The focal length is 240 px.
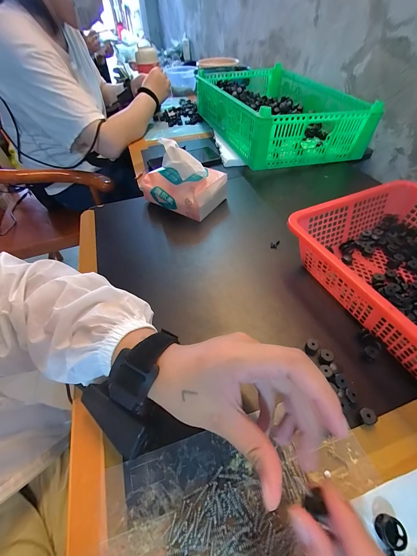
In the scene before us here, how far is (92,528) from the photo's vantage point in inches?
7.04

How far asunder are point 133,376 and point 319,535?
14.4cm

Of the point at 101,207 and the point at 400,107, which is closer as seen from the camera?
the point at 101,207

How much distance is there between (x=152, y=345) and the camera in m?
0.204

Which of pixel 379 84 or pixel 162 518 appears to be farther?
pixel 379 84

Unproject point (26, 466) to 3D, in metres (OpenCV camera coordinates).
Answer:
(-0.199, 0.206, 0.259)

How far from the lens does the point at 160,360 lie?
19.3 centimetres

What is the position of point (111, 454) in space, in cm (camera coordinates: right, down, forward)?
(-8.6, 15.7, 21.0)

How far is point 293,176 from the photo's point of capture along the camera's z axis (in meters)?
0.525

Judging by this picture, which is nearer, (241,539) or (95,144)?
(241,539)

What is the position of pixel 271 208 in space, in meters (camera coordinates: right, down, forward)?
(0.122, -0.134, 0.459)

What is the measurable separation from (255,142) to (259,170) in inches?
2.25

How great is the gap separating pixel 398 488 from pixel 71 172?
2.924 ft

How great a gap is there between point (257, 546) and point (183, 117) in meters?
1.000

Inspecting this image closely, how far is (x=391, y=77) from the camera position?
53.0 cm

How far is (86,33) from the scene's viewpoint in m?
1.185

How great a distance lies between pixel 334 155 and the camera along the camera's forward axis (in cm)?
55.1

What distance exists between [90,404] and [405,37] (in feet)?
2.767

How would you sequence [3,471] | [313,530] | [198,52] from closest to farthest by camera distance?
[313,530] < [3,471] < [198,52]

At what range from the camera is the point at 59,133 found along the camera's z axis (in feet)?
2.152

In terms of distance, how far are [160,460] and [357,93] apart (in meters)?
0.865

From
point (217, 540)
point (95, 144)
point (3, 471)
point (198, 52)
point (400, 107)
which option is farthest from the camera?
point (198, 52)

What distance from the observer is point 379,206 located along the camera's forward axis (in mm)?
360
